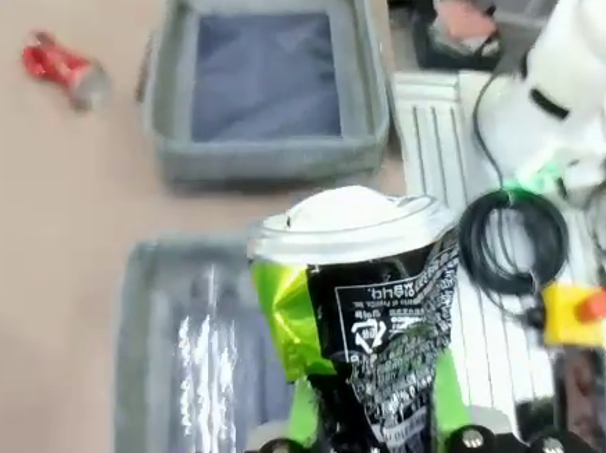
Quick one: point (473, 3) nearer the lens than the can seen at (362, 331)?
No
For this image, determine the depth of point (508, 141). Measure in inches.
About 25.5 inches from the camera.
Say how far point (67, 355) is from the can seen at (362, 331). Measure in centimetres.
Roughly 41.7 centimetres in a straight line.
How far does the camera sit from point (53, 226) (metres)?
Point (53, 226) sits about 0.488 metres away.
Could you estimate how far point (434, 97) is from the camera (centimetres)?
Estimated at 74.3 centimetres.
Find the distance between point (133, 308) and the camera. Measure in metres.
0.378 metres or so.
